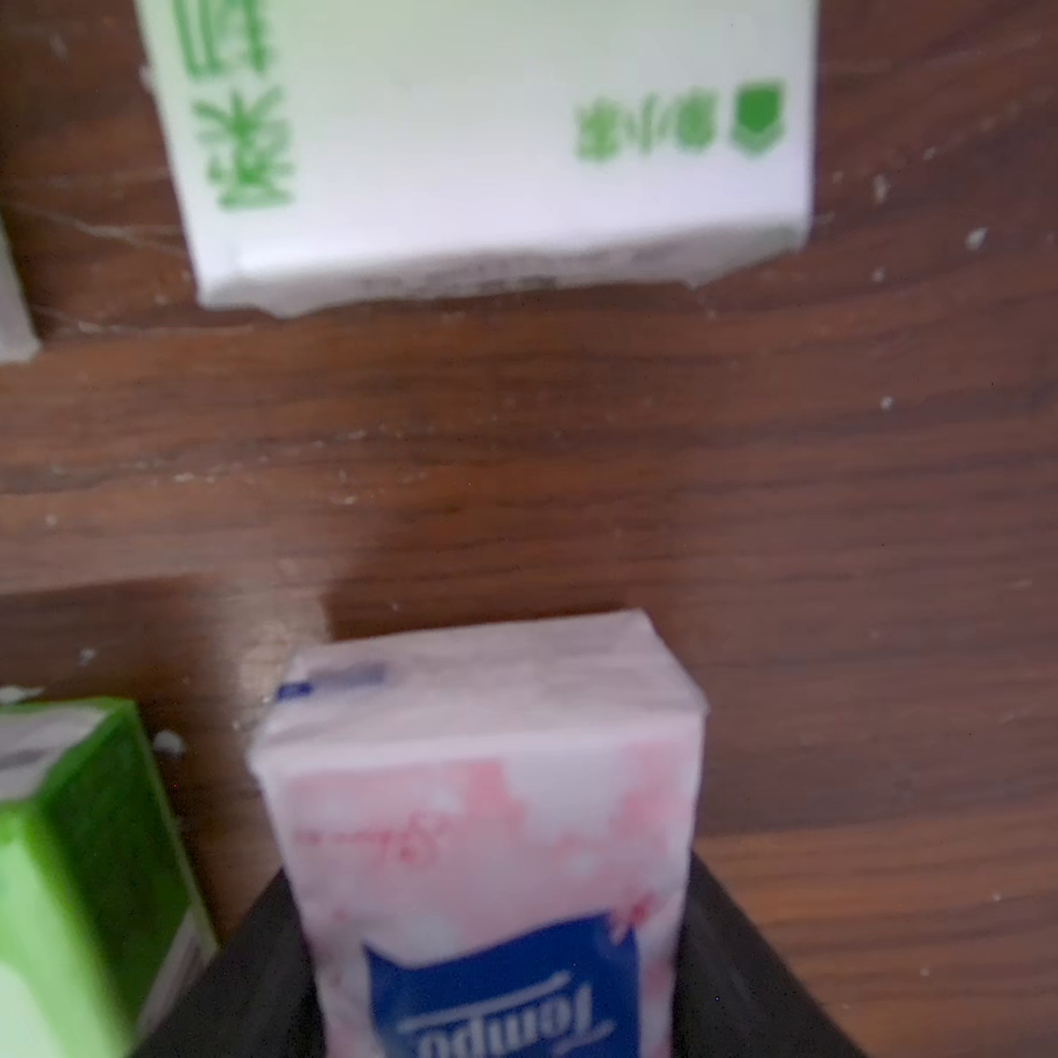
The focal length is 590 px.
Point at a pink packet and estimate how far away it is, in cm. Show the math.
Pixel: (478, 765)
Opposite edges: (276, 834), (692, 834)
Size in pixels = 692 − 276 = 416 px
Physical size ≈ 4.8 cm
Depth = focal length × physical size / size in pixels = 590 × 4.8 / 416 = 6.8 cm
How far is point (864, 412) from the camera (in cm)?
8.0
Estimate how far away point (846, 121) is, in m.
0.07
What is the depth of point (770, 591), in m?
0.09
